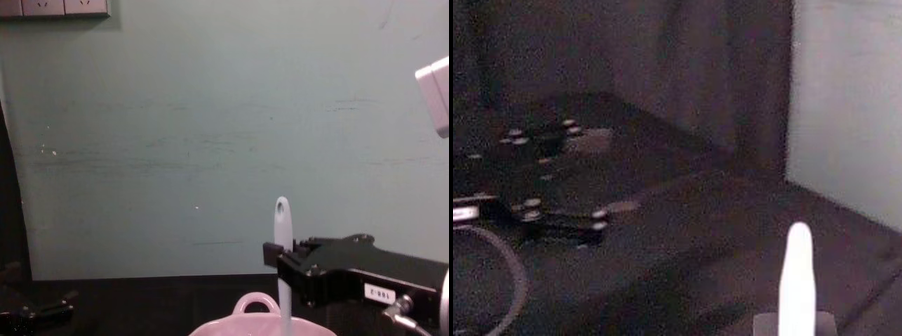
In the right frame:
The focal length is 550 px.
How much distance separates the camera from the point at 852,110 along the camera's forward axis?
0.893m

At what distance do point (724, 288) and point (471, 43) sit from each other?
54.6 centimetres

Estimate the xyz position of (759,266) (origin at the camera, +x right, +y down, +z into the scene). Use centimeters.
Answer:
(7.4, 8.7, 49.2)

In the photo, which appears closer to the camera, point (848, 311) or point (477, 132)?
point (848, 311)

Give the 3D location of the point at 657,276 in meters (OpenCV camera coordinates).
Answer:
(-0.016, 0.093, 0.487)

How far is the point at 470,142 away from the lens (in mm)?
768

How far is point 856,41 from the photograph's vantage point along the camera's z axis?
0.843 meters

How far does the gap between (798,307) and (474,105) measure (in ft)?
2.588

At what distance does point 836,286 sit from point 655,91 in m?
0.573

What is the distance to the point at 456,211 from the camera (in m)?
0.377

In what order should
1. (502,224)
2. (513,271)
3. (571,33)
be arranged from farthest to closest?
(571,33)
(513,271)
(502,224)

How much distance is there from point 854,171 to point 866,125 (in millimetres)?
92

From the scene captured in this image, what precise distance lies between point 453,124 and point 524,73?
0.128 metres

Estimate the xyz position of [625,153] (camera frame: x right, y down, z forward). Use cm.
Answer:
(-6.3, -2.0, 71.7)

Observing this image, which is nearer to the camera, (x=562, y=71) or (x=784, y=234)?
(x=784, y=234)

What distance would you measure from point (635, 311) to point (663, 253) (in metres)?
0.078

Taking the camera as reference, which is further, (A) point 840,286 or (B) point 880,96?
(B) point 880,96

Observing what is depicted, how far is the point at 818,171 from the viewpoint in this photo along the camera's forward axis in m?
0.998

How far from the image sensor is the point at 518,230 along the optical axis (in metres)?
0.386

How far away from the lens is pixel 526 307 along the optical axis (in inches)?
18.24

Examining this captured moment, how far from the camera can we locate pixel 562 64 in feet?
2.941

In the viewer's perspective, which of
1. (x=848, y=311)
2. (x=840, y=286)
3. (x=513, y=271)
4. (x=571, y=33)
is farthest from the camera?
(x=571, y=33)

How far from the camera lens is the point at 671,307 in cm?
45.3
